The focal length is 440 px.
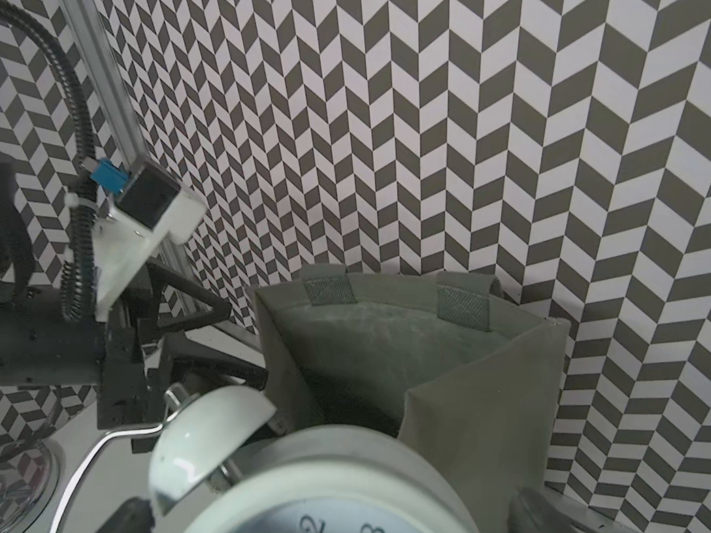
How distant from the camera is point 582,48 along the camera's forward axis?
0.971 ft

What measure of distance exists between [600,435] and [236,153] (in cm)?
45.2

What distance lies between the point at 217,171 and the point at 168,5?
7.21 inches

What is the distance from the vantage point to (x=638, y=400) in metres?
0.396

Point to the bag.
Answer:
[425,351]

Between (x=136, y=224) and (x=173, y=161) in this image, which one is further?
(x=173, y=161)

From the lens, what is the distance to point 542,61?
1.013 ft

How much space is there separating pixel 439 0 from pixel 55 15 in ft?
1.671

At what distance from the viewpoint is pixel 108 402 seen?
237mm

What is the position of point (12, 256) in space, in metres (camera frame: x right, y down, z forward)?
(-0.175, -0.005, 0.197)

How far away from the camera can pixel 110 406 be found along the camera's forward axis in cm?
23.8

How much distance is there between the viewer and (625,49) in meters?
0.286

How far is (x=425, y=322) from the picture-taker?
13.28 inches

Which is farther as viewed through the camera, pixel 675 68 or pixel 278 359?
pixel 278 359

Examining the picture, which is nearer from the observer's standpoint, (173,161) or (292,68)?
(292,68)

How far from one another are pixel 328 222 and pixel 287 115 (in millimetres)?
114

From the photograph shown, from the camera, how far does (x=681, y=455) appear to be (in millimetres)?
401

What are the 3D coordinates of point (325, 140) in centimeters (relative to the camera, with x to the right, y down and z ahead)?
(-3.2, -11.5, 43.1)
